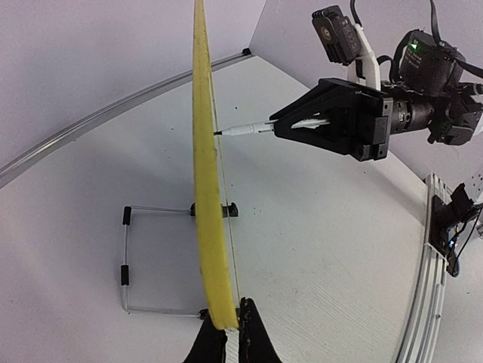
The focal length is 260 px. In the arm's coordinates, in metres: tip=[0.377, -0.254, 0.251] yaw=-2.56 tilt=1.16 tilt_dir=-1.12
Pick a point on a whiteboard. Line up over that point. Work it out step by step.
Whiteboard: pixel (329, 226)
Spot straight below the gripper: (182, 339)
Offset right in the image: about 0.250 m
Offset up in the image: about 0.198 m
Image right, in the arm's axes = (cos(yaw), sin(yaw)) = (cos(-2.56), sin(-2.56)) = (-0.836, -0.549)
Image up, in the arm's axes = (-sin(yaw), cos(yaw)) = (0.549, -0.836)
Move = offset right * image right + offset up * image up = 0.250 * (-0.836, -0.549) + 0.198 * (0.549, -0.836) = (-0.100, -0.303) m
Goal = tip + move = (0.377, -0.254) + (-0.100, -0.303) = (0.277, -0.557) m
Distance to move = sqrt((-0.100)^2 + (-0.303)^2) = 0.319 m
Lined up already (within 0.02 m)? 0.319 >= 0.02, so no
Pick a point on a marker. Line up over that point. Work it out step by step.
Marker: pixel (259, 128)
Spot straight below the gripper: (182, 339)
Offset right in the image: about 0.034 m
Offset up in the image: about 0.165 m
Image right, in the arm's axes = (cos(yaw), sin(yaw)) = (cos(-2.56), sin(-2.56)) = (-0.836, -0.549)
Image up, in the arm's axes = (-sin(yaw), cos(yaw)) = (0.549, -0.836)
Move = offset right * image right + offset up * image up = 0.034 * (-0.836, -0.549) + 0.165 * (0.549, -0.836) = (0.062, -0.157) m
Goal = tip + move = (0.377, -0.254) + (0.062, -0.157) = (0.439, -0.411) m
Distance to move = sqrt(0.062^2 + (-0.157)^2) = 0.169 m
Lined up already (within 0.02 m)? 0.169 >= 0.02, so no
